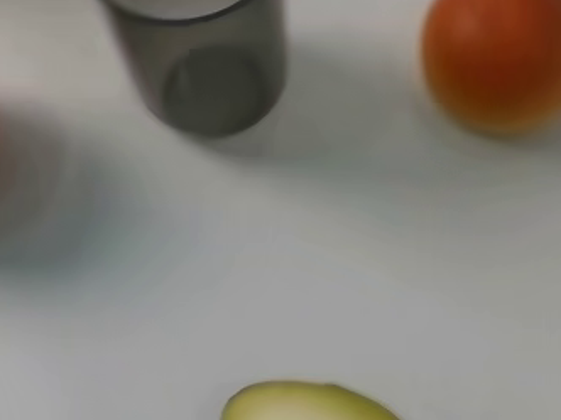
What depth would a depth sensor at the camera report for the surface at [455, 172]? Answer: 403 millimeters
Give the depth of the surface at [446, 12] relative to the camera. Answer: 384 millimeters
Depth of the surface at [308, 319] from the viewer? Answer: 383 millimeters
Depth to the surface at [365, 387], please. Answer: 373 millimeters
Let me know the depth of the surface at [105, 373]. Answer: 378 millimeters
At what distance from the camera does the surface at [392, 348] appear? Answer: 378 millimeters
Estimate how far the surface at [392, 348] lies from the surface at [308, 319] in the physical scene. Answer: 33 millimeters
